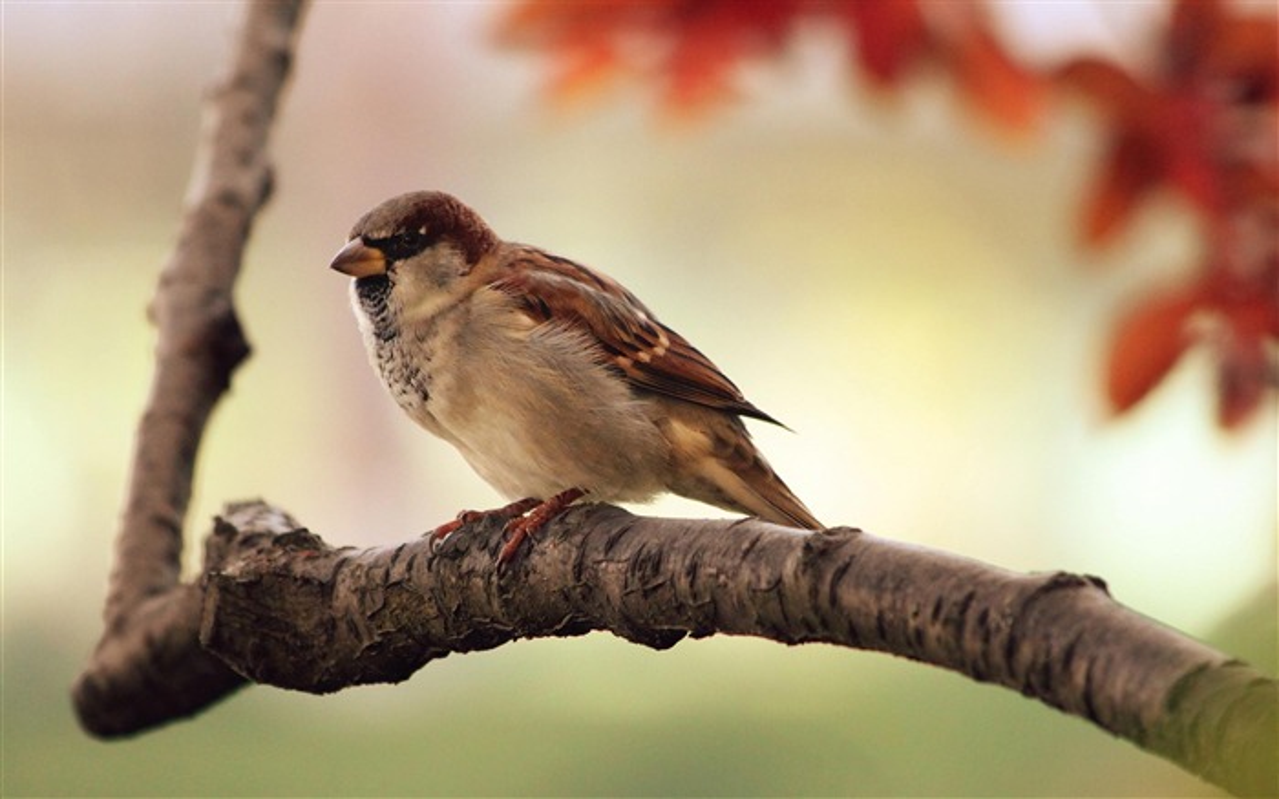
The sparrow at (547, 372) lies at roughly 24.6 inches from the camera.
